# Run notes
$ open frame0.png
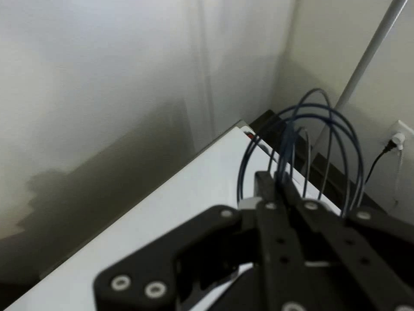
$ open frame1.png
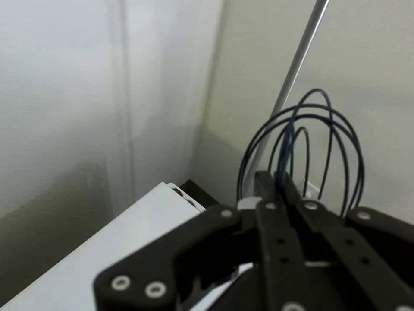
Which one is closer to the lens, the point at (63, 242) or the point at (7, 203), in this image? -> the point at (7, 203)
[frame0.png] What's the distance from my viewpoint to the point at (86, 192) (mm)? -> 861mm
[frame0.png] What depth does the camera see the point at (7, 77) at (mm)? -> 497mm
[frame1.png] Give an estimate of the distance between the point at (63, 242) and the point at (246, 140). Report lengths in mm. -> 627mm
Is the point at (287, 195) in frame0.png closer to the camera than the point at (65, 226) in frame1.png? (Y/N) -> Y
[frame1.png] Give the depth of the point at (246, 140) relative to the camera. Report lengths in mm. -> 1047mm
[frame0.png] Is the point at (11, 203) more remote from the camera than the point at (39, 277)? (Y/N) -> N
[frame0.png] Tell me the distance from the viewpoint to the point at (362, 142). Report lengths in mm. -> 996mm
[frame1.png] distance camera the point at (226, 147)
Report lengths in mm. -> 1131mm
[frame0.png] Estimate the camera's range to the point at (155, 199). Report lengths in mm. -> 608mm
